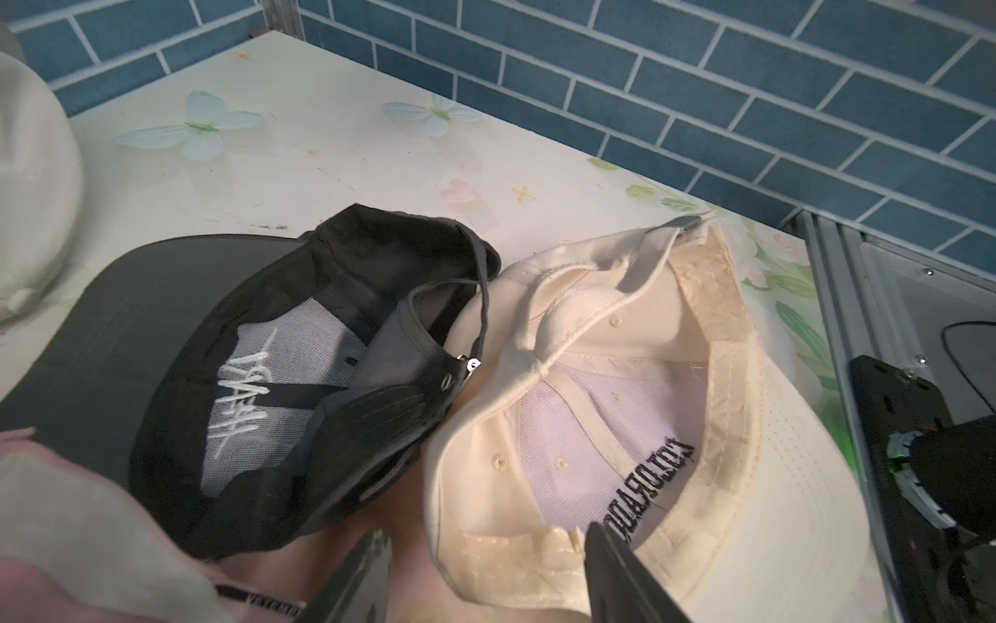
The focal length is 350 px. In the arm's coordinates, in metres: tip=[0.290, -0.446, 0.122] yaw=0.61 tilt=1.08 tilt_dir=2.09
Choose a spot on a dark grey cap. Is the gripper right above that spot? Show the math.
Dark grey cap: at (226, 344)
Where the gripper would land: (452, 561)
Gap right in the image ≈ -0.140 m
Gap up in the image ≈ 0.100 m
Image right, in the arm's axes = (cos(yaw), sin(yaw)) = (cos(0.61), sin(0.61)) = (0.820, 0.573)
Image up, in the arm's axes = (-sin(yaw), cos(yaw)) = (-0.573, 0.820)
Move = gap right · image right + gap up · image up = -0.140 · (0.820, 0.573) + 0.100 · (-0.573, 0.820) = (-0.172, 0.002) m
Target = tip + move = (0.290, -0.446) + (-0.172, 0.002) = (0.118, -0.444) m
Distance to move = √((-0.172)² + 0.002²) = 0.172 m
Lined up (within 0.02 m)? 0.172 ≥ 0.02, so no
